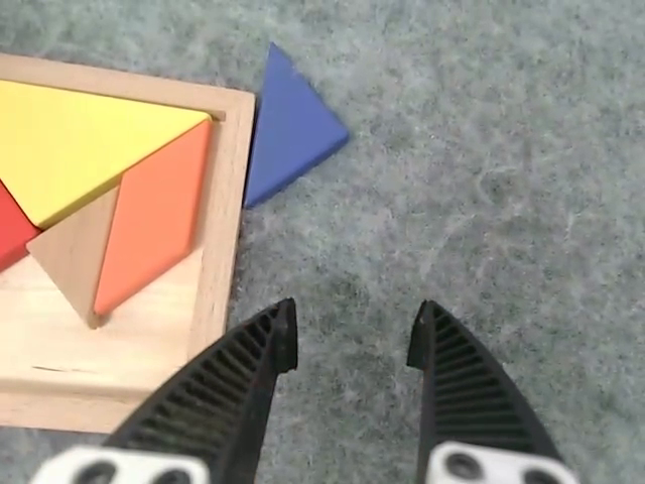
[INFO] dist pixel (168, 300) to the pale wood-coloured triangle at (76, 257): 3 centimetres
[INFO] pixel (90, 264) depth (from camera): 15 centimetres
[INFO] the blue-violet triangle at (286, 126) depth: 17 centimetres
[INFO] camera depth of pixel (352, 84): 19 centimetres
[INFO] the pale wood-coloured triangle at (76, 257) depth: 15 centimetres
[INFO] depth to pixel (439, 427): 8 centimetres
[INFO] shallower of pixel (406, 350) and pixel (431, 440): pixel (431, 440)
[INFO] viewer distance to pixel (550, 69): 20 centimetres
